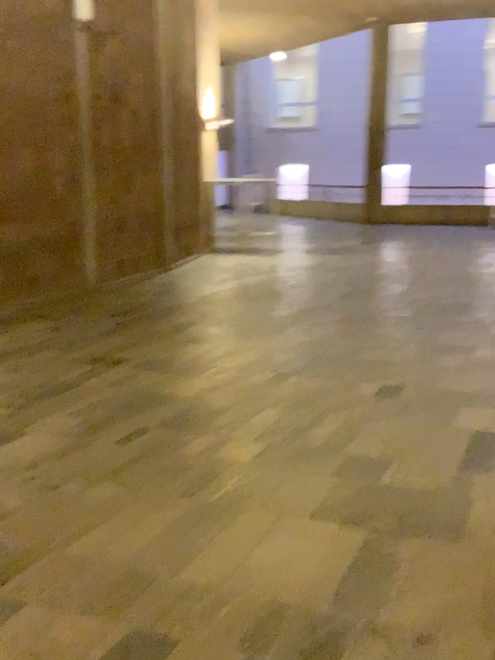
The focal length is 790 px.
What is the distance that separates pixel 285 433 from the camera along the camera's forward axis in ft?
13.4

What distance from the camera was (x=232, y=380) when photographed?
496 cm

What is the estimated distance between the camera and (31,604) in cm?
251

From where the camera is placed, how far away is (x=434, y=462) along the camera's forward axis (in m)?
3.68

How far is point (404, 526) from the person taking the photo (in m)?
3.04

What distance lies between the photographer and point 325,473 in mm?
3549

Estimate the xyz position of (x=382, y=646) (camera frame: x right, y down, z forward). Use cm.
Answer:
(39, 91, 229)

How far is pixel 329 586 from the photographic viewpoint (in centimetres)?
262

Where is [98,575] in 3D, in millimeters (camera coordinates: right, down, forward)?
(-497, 819, 2680)

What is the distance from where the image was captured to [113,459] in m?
3.72

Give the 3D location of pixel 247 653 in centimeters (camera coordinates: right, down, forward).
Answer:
(0, 92, 227)

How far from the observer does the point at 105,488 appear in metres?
3.39
